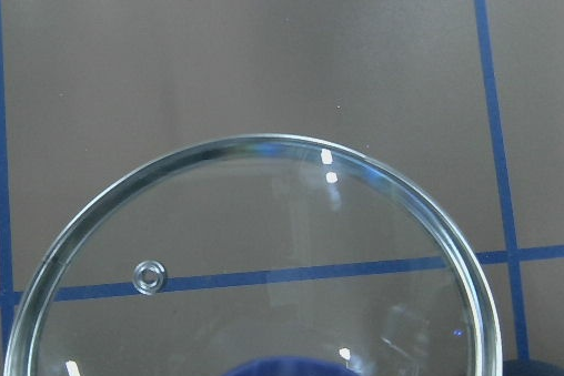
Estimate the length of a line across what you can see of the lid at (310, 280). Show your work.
Physical size ~ 18.2 cm
Opposite edges: (32, 280), (484, 280)
Apparent size = 484 - 32 = 452 px
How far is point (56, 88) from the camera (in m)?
0.40
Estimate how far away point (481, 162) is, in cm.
42.7
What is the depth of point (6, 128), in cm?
40.0
